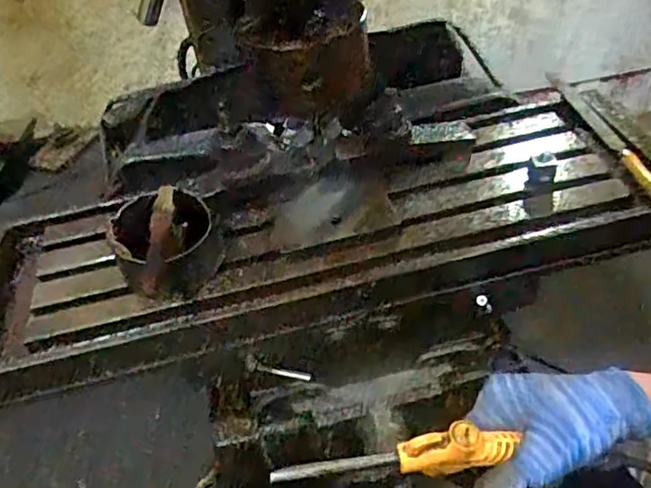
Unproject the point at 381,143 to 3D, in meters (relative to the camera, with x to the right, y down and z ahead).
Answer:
(0.064, -0.116, 0.692)

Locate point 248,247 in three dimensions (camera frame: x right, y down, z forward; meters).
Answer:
(-0.086, 0.004, 0.674)

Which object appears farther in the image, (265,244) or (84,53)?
(84,53)

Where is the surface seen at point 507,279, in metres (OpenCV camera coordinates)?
(0.199, 0.039, 0.655)

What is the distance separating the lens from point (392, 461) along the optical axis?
370mm

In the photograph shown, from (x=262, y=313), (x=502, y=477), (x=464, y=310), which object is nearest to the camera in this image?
(x=502, y=477)

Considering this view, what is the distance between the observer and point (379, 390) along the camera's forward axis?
715mm

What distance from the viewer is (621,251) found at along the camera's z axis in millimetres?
669

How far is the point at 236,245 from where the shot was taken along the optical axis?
2.207 feet

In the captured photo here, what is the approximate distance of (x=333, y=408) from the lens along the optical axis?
71.0cm

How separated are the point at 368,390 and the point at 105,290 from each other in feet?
1.045

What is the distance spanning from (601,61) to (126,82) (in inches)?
61.22

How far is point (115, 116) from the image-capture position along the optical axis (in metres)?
0.935

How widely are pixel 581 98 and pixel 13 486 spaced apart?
1.397 m

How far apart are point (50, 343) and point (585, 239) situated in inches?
22.21

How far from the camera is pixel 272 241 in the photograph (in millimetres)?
678

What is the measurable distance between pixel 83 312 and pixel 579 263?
536 mm

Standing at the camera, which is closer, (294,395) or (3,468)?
(294,395)

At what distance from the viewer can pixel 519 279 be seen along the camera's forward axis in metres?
0.661

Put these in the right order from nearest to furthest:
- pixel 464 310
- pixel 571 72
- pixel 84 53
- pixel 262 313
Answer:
pixel 262 313 < pixel 464 310 < pixel 84 53 < pixel 571 72

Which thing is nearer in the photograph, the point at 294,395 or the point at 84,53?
the point at 294,395

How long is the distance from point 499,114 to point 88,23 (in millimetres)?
1319

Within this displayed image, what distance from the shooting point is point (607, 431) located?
0.374 m
